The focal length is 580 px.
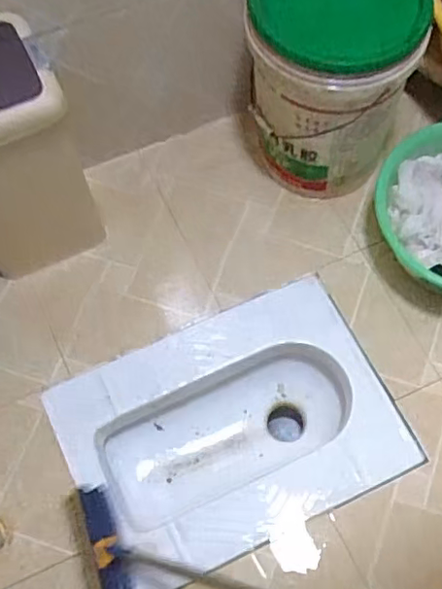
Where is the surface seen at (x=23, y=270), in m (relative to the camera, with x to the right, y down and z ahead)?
(-0.362, -0.029, 1.149)

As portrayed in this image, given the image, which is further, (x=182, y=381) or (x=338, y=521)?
(x=182, y=381)

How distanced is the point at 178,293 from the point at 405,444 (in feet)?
1.638

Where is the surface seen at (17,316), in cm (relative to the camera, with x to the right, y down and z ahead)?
(-37.4, 5.4, 113.1)

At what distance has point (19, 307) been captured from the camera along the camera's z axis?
1.137 meters

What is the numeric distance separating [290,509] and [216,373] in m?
0.283

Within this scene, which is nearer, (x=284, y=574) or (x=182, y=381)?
(x=284, y=574)

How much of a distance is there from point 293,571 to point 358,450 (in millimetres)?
234

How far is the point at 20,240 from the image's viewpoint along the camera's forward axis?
3.575 ft

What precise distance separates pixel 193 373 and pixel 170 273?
0.654 feet

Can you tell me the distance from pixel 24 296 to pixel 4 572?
0.501 meters

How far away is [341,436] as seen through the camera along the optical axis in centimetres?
96.6

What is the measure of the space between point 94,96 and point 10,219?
28.9cm

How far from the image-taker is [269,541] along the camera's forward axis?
0.897 metres

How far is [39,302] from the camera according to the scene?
44.91 inches

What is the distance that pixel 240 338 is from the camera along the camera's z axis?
1.069 metres

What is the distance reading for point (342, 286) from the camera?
3.628ft

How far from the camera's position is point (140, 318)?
3.676 ft

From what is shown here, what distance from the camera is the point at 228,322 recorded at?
1.075 m

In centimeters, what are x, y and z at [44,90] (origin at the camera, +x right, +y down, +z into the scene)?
(-23.9, -26.5, 90.9)
